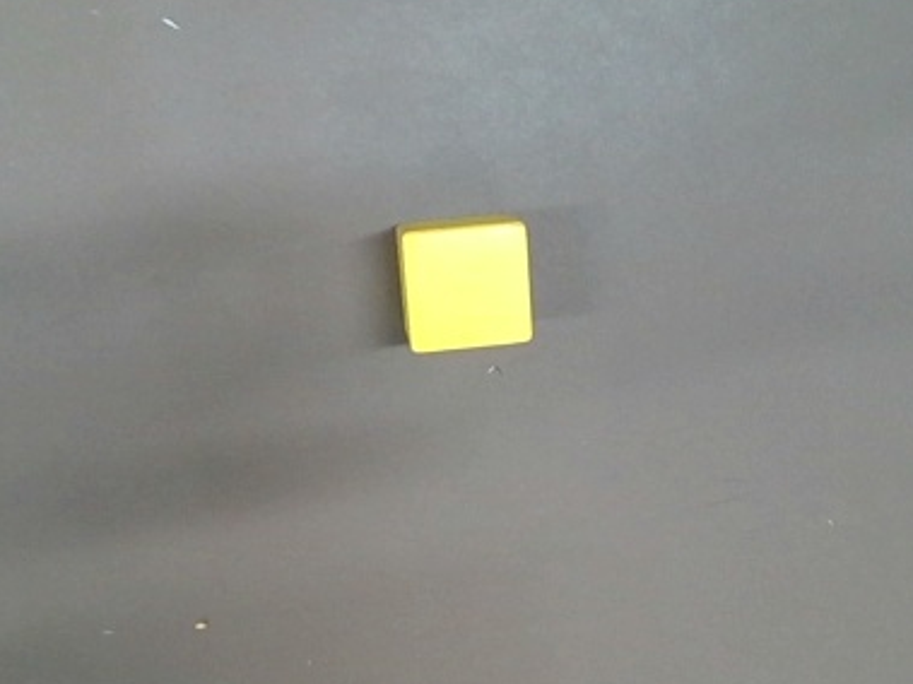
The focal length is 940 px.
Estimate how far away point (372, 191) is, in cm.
40.7
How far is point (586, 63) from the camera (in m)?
0.397
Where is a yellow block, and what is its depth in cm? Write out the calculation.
Position in the image: (466, 290)
Edge pixels: (460, 219), (472, 348)
Apparent span = sqrt((472 - 460)^2 + (348 - 219)^2) = 130 px
Actual span: about 5.2 cm
Distance from the camera = focal length * actual span / apparent span = 940 * 5.2 / 130 = 37.6 cm
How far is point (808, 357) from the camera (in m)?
0.435
